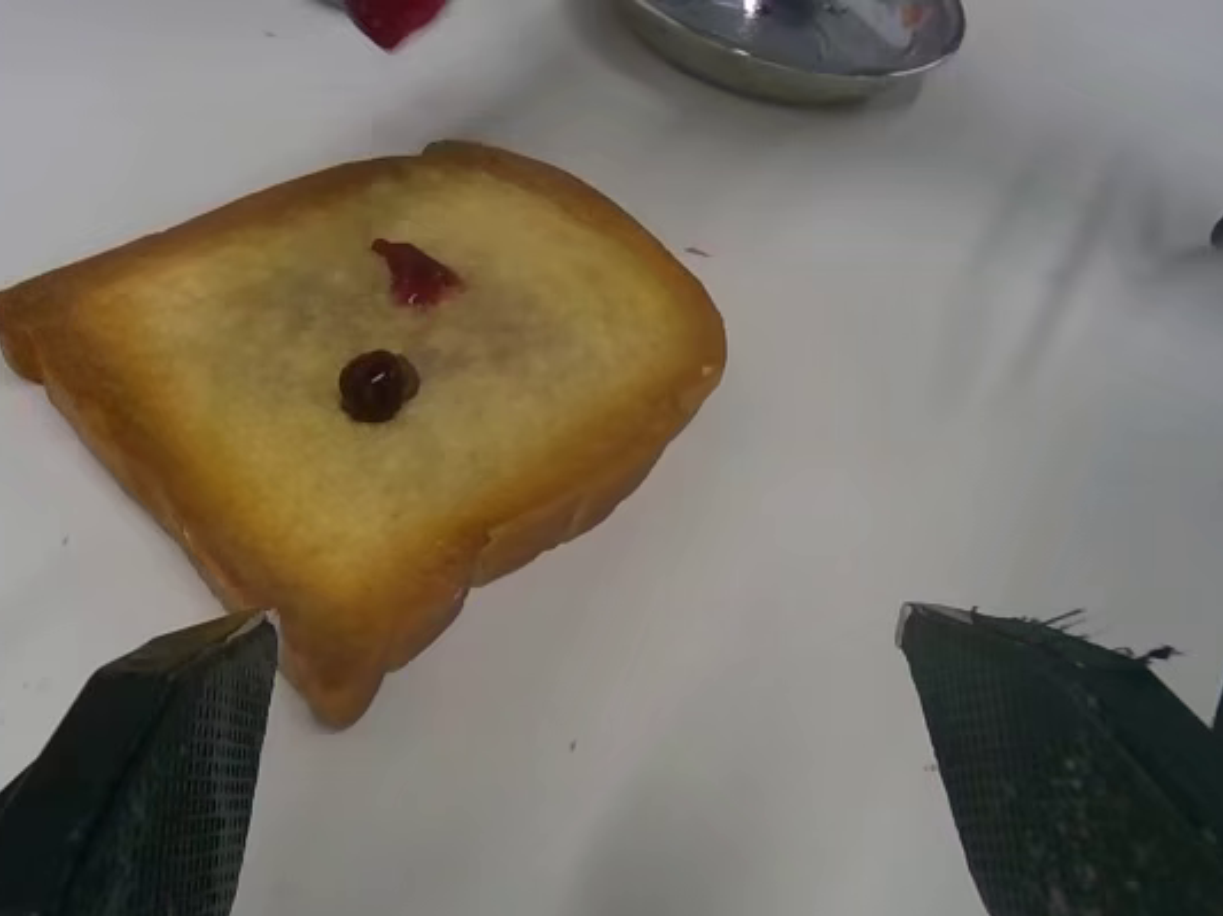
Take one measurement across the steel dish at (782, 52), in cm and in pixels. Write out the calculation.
Actual size ≈ 10.2 cm
Endpoints: (657, 52), (955, 52)
Size in the image = 955 − 657 = 298 px
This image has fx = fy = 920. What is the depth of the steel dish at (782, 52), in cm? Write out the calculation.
Distance from the camera = focal length × actual size / size in the image = 920 × 10.2 / 298 = 31.5 cm
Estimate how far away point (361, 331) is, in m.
0.19
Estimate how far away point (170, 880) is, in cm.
7.3
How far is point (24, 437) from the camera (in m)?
0.18
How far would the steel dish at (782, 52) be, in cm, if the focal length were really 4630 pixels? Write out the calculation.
Distance from the camera = focal length × actual size / size in the image = 4630 × 10.2 / 298 = 158.5 cm
